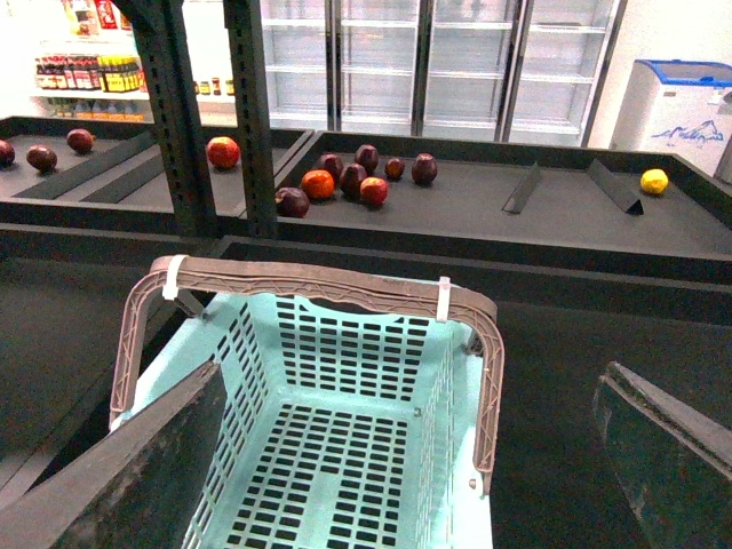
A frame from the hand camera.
- Can you tell me the distance from the gripper's fingers to the handles @ [309, 280]?
A) 14.8 inches
B) 22.9 inches
C) 9.6 inches
- C
